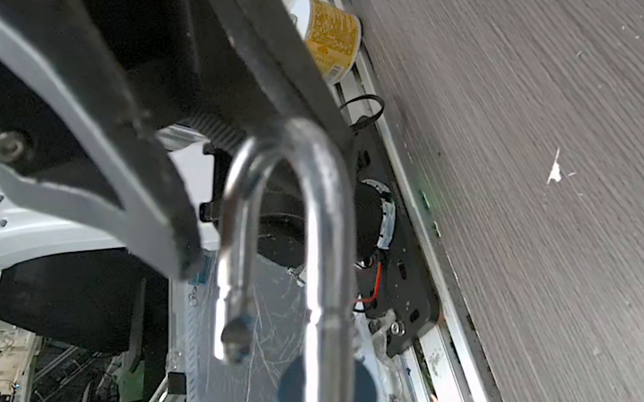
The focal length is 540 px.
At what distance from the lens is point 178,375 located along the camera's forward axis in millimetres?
791

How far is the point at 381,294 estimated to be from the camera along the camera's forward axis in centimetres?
43.0

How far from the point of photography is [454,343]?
371mm

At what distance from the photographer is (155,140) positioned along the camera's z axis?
87 millimetres

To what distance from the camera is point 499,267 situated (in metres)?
0.351

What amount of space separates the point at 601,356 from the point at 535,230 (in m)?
0.076

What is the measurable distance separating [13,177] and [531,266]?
0.956ft

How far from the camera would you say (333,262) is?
6.9cm

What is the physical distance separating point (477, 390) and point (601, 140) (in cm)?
16.1

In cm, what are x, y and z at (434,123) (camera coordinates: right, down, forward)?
(9.0, -5.9, 42.9)

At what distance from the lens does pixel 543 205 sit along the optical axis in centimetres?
32.9

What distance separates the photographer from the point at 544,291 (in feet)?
1.047

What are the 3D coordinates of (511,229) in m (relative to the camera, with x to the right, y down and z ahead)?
(0.121, 0.016, 0.347)

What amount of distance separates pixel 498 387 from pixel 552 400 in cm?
3.7

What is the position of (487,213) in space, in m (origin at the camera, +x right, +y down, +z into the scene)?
(0.112, 0.007, 0.366)

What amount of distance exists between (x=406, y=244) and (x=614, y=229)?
158 mm

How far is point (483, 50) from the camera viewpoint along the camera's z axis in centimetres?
39.4
